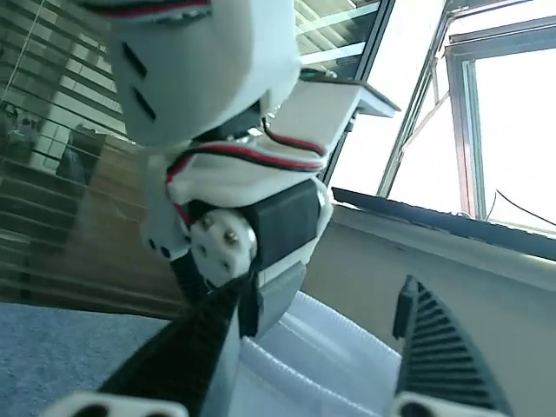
In the comparison between the surface at 261,262 and the surface at 77,15, the closer to the camera is the surface at 261,262.
Between the surface at 62,218 and the surface at 517,19, the more distant from the lens is the surface at 517,19.
From the camera's viewpoint, the farther of the surface at 210,83 and the surface at 526,251 is the surface at 526,251.
The actual distance between the surface at 517,19 and the surface at 62,218 is close to 86.8 cm.
Seen from the camera, the surface at 506,158 lies at a depth of 87.3 cm.
The distance from the surface at 210,83 to the surface at 506,158 is 91.8 cm.
